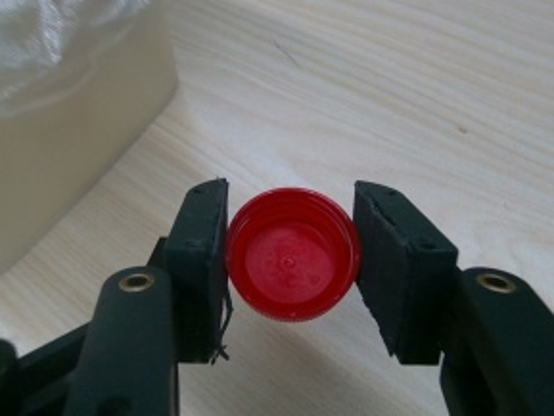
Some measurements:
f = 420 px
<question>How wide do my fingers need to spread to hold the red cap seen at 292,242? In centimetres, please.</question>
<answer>3 centimetres</answer>
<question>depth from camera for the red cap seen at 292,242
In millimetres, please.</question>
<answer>94 millimetres</answer>
